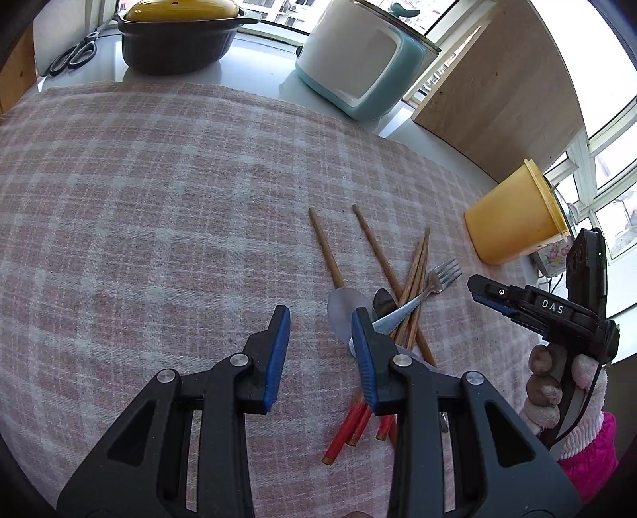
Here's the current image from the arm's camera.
- depth of pixel 224,250
A. 7.9 cm
B. 15.1 cm
- B.
- depth of pixel 425,253
A. 23.3 cm
B. 11.6 cm
- A.
- depth of pixel 385,442
A. 14.1 cm
B. 7.2 cm
C. 19.8 cm
D. 10.1 cm
- A.
- depth of pixel 313,207
A. 19.8 cm
B. 39.6 cm
- A.
- depth of pixel 522,197
A. 22.5 cm
B. 33.3 cm
- A.
- depth of pixel 196,154
A. 28.6 cm
B. 16.7 cm
C. 9.7 cm
D. 5.7 cm
- B.
